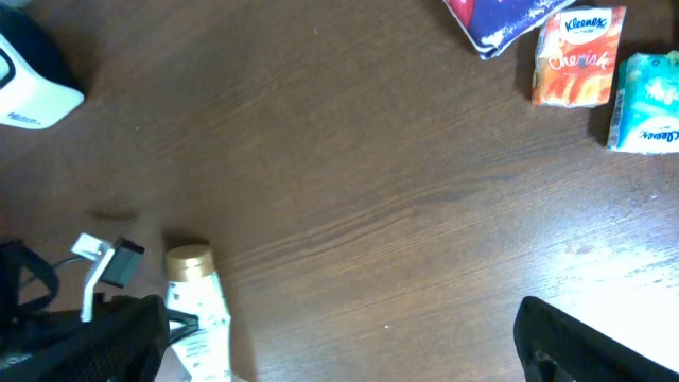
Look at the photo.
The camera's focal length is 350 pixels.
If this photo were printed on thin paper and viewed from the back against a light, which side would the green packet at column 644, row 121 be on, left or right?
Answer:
left
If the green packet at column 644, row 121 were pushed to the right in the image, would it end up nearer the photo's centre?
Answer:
no
